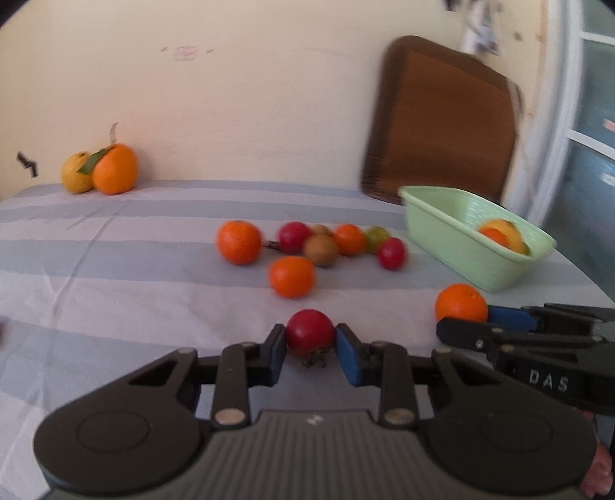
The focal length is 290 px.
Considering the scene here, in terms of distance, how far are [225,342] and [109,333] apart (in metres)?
0.08

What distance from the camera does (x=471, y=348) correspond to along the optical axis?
150 millimetres

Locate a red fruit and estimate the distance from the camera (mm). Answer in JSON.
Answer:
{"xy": [309, 333], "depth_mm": 143}

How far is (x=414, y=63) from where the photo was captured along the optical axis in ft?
1.24

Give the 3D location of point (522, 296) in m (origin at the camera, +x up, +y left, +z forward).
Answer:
(-0.035, -0.228, 0.253)

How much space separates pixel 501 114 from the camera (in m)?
0.46

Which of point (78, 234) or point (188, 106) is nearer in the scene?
point (78, 234)

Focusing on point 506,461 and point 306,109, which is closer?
point 506,461

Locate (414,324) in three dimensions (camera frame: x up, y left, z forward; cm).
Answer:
(-4.5, -7.3, 20.0)

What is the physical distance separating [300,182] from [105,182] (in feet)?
1.10

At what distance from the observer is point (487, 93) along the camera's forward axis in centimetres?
42.4

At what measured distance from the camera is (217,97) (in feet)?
1.27

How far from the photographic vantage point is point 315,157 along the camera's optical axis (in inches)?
18.89

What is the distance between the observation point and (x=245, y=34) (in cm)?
33.4

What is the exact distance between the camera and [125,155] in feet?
1.11

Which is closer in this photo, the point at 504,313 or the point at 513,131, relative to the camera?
the point at 504,313

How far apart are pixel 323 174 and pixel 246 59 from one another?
24.7cm

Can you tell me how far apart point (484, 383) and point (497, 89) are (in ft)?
2.03
